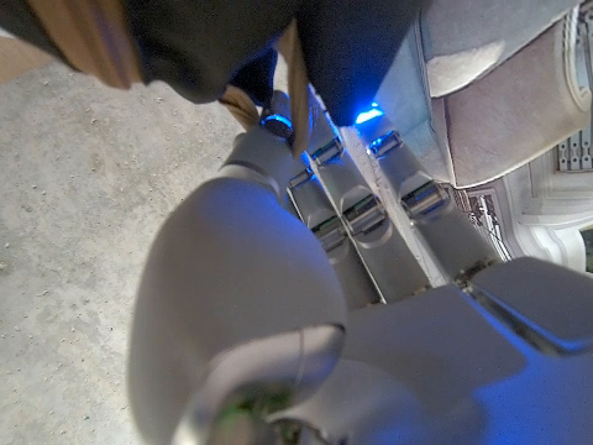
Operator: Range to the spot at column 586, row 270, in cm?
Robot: 49.0
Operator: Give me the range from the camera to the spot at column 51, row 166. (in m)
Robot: 0.577
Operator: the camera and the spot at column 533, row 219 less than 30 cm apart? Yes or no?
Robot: no
